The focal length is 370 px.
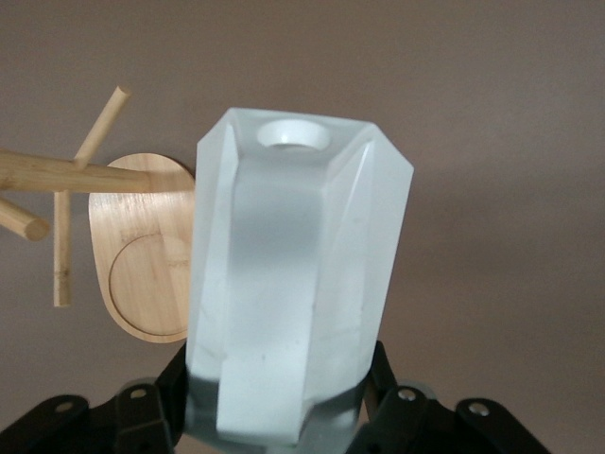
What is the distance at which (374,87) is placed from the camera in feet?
1.355

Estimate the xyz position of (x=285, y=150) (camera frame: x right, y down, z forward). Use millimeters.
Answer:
(-6, -25, 114)

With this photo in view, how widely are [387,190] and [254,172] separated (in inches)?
2.02

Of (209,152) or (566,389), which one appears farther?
(566,389)

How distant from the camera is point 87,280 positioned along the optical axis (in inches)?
16.95

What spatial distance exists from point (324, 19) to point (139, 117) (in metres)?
0.236

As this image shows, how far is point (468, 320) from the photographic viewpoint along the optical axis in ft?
1.440

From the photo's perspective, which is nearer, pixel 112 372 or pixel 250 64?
pixel 250 64

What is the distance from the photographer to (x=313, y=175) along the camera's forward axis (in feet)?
0.350

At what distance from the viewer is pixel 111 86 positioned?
41.0 centimetres

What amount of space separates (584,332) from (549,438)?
14.0cm

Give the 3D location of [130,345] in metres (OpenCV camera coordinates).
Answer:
(-0.210, 0.138, 0.438)

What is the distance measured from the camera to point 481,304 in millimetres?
437

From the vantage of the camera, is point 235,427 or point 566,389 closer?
point 235,427

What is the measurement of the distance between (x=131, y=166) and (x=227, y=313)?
35.0 cm

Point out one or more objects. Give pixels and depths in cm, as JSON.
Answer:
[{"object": "cup", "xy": [294, 285], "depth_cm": 11.4}]

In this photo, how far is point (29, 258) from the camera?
0.428 m

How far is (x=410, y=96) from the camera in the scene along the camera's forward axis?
41.4cm
